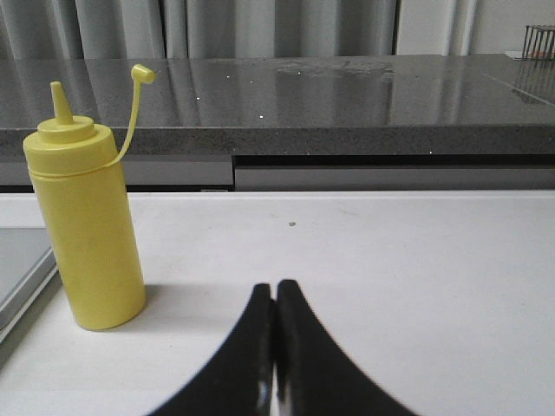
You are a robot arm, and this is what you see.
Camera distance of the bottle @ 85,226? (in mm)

317 millimeters

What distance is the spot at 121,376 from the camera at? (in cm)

31.9 centimeters

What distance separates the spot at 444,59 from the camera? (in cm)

100.3 centimeters

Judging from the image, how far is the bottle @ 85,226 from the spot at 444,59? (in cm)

93.6 centimeters

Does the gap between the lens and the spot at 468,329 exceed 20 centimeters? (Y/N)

Y

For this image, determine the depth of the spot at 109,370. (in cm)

32.5 centimeters

